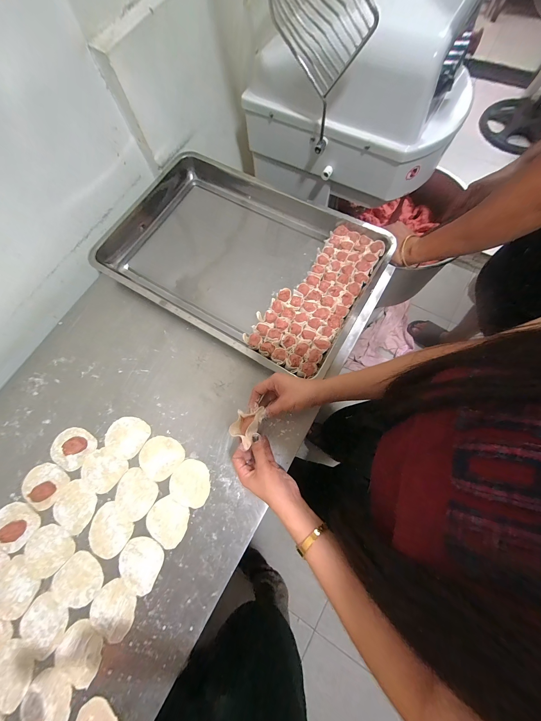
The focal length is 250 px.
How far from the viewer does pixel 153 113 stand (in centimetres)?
55.0

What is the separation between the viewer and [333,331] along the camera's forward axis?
492mm

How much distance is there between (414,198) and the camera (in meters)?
0.91

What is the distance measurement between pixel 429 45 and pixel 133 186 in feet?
2.19

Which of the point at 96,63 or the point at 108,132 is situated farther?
the point at 108,132

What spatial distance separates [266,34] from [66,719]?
1.51m

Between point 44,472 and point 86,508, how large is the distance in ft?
0.36

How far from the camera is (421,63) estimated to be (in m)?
0.46

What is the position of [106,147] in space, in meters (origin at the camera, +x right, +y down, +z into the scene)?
(-0.356, -0.463, 0.533)

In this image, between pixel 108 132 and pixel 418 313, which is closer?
pixel 108 132

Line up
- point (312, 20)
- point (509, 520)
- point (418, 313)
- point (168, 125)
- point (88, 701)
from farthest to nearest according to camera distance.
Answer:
point (418, 313)
point (168, 125)
point (312, 20)
point (88, 701)
point (509, 520)

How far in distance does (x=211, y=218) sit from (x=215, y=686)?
984mm

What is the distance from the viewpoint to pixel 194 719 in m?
0.39

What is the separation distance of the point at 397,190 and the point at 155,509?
92.6 centimetres

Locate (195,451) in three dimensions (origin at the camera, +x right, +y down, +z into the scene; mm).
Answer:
(-144, 174, 470)

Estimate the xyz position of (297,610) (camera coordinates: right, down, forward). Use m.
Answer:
(0.112, 1.031, 1.015)

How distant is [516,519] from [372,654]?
0.24 m

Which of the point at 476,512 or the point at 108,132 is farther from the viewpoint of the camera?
the point at 108,132

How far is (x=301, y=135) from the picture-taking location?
0.63 m

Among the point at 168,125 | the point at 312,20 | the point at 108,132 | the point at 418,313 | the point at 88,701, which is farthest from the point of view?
the point at 418,313

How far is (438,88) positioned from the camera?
0.49 metres

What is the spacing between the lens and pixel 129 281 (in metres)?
0.53

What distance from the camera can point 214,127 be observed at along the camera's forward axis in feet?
2.29
